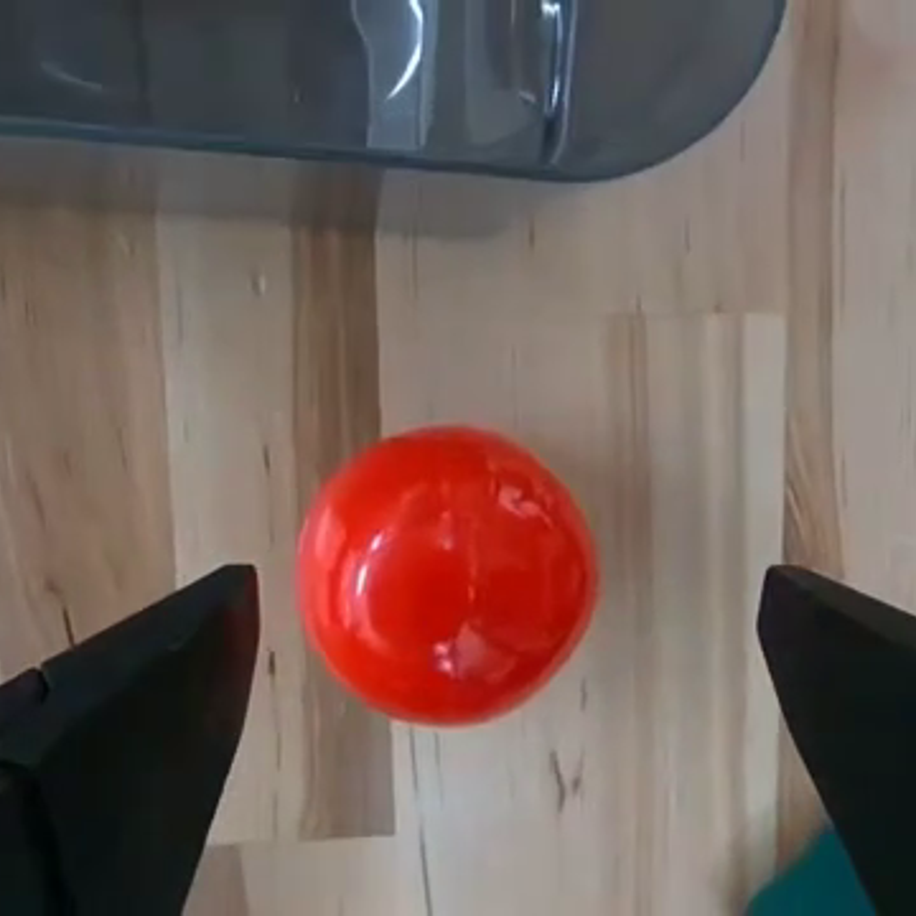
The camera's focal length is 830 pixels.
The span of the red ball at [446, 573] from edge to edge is 5.3cm.
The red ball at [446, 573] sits 13.9cm from the camera.
